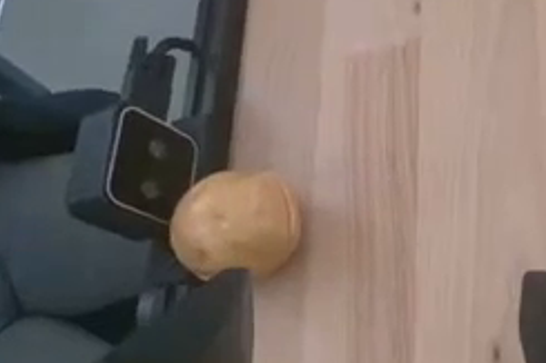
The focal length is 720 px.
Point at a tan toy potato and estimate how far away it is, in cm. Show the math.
Pixel: (237, 226)
Endpoints: (172, 224), (301, 224)
Size in the image = 301 - 172 = 129 px
Actual size: about 5.2 cm
Depth = focal length * actual size / size in the image = 720 * 5.2 / 129 = 29.0 cm
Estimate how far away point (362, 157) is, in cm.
29.5
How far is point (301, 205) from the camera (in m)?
0.303
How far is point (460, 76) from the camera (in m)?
0.283
